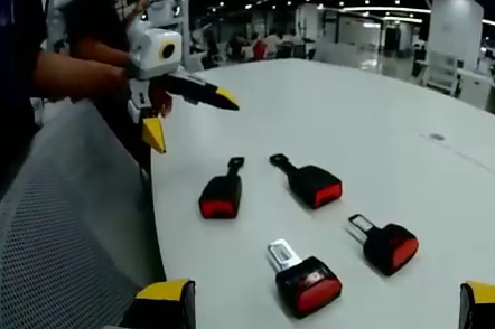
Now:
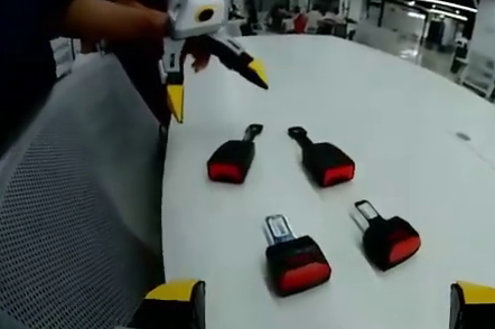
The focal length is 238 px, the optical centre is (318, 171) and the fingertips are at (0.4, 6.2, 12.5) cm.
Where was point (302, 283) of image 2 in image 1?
[317, 302]
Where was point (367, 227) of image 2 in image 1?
[366, 239]
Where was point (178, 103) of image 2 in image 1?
[158, 134]
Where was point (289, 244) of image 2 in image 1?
[297, 267]
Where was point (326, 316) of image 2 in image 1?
out of view
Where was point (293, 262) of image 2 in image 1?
[304, 283]
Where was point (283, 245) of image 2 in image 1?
[292, 269]
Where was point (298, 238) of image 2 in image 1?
[304, 260]
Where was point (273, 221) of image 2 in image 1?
[275, 248]
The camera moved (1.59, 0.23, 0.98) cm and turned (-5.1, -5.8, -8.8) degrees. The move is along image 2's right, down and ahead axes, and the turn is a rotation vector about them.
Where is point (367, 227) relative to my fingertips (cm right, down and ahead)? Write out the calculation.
Same point in image 1: (366, 239)
Lens distortion: too large to triangulate
Estimated depth ≈ 24.6 cm
Right of the camera ≈ 5.2 cm
Down from the camera ≈ 6.0 cm
From the fingertips = (right, down, depth) - fingertips = (5.2, 6.0, 24.6) - (0.4, 6.2, 12.5) = (4.8, -0.2, 12.1) cm
Is that point where the fingertips would close? no
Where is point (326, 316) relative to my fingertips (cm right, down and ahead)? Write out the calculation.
Same point in image 1: out of view, so can't triangulate
Estimated depth ≈ 18.4 cm
Right of the camera ≈ 0.7 cm
Down from the camera ≈ 12.9 cm
From the fingertips = (right, down, depth) - fingertips = (0.7, 12.9, 18.4) - (0.4, 6.2, 12.5) = (0.3, 6.7, 5.9) cm
Is that point where the fingertips would close? no
